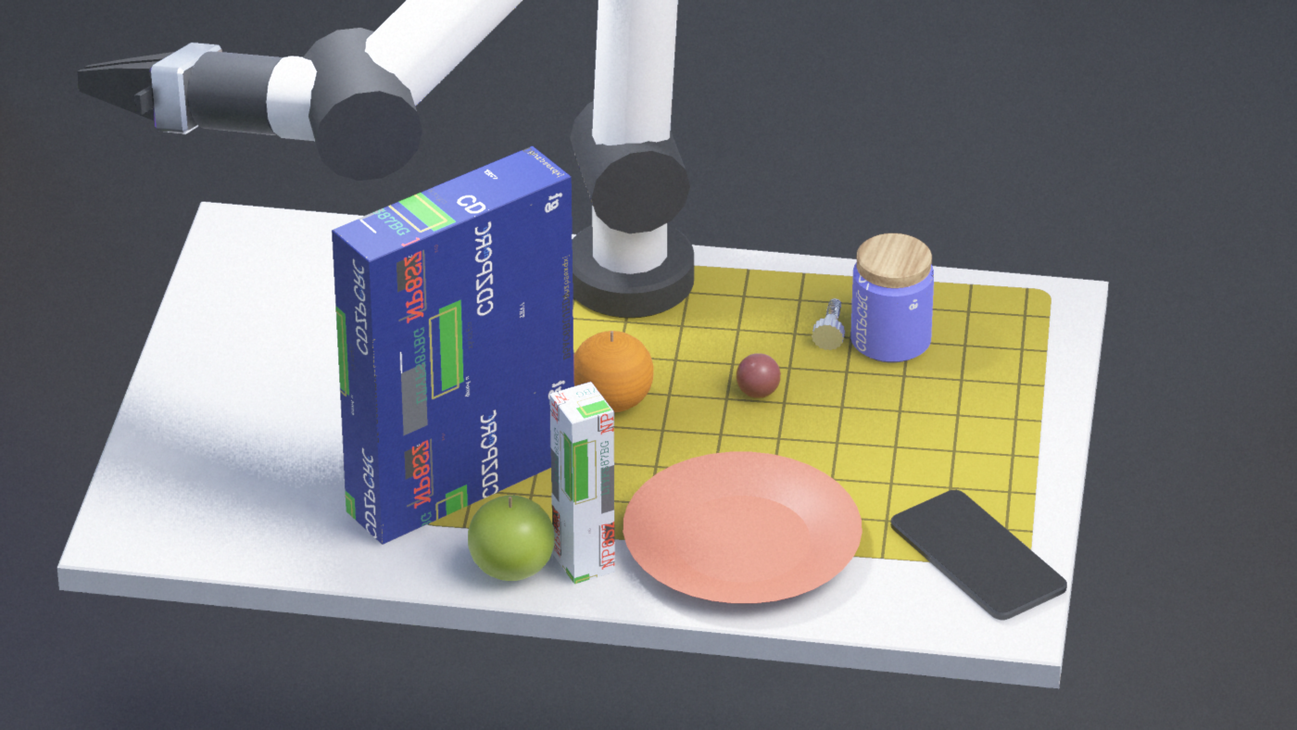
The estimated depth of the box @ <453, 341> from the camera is 3.90 meters.
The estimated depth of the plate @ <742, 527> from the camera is 3.99 meters.
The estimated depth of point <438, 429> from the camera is 3.95 meters.
